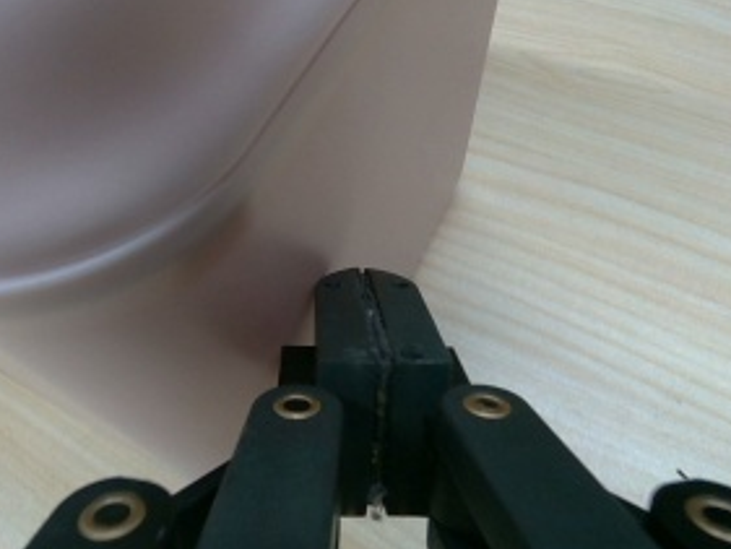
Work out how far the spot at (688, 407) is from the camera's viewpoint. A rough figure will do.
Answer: 0.17 meters or so.
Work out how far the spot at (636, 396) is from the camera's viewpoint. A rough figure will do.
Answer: 0.17 meters or so.
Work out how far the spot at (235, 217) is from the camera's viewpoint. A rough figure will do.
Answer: 0.07 meters or so.
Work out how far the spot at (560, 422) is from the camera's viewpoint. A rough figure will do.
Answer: 0.17 meters or so.
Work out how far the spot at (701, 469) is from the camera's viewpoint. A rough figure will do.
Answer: 0.16 meters or so.
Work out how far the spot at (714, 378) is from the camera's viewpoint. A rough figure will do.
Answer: 0.18 meters or so.
